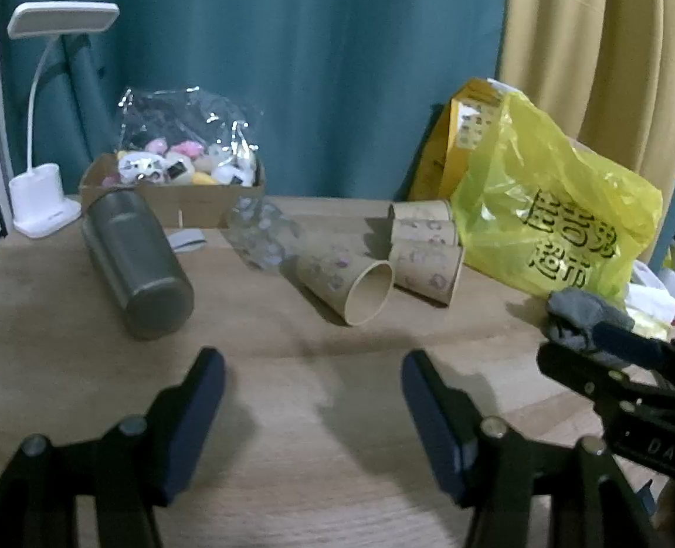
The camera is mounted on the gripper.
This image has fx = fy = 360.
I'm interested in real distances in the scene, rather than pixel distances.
Straight-line distance, pixel (x=456, y=446) to pixel (x=286, y=162): 55.6 cm.
From where the picture was taken, pixel (x=53, y=278) is about 31.5 cm away.
Of pixel (x=286, y=162) and pixel (x=576, y=340), the one sitting further away is pixel (x=286, y=162).
The actual distance between pixel (x=576, y=340) and pixel (x=214, y=452) is close to 39.2 cm.
